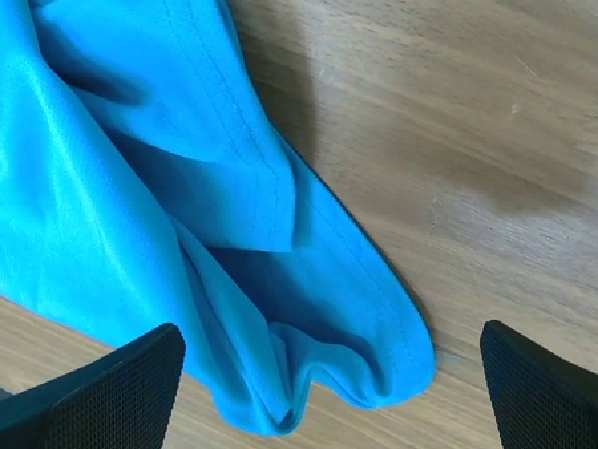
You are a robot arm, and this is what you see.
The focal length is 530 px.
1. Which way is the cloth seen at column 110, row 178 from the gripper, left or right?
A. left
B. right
A
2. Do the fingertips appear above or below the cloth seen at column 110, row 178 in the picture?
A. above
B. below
B
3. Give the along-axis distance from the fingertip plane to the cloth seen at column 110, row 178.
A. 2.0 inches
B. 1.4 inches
A
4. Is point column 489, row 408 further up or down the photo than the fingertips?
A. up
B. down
B
